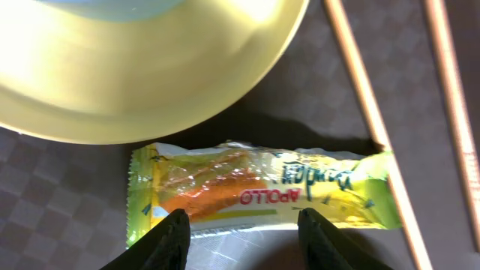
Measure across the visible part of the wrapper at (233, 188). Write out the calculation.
True size ≈ 13.8 cm
Edges: (128, 195), (386, 178)
Apparent size = sqrt((386 - 128)^2 + (195 - 178)^2) = 259 px
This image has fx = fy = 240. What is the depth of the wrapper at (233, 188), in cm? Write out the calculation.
Depth = focal length * true size / apparent size = 240 * 13.8 / 259 = 12.8 cm
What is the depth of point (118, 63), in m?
0.12
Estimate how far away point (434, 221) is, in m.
0.15
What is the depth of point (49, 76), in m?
0.11
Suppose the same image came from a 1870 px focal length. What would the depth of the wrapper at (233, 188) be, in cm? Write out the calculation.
Depth = focal length * true size / apparent size = 1870 * 13.8 / 259 = 99.6 cm
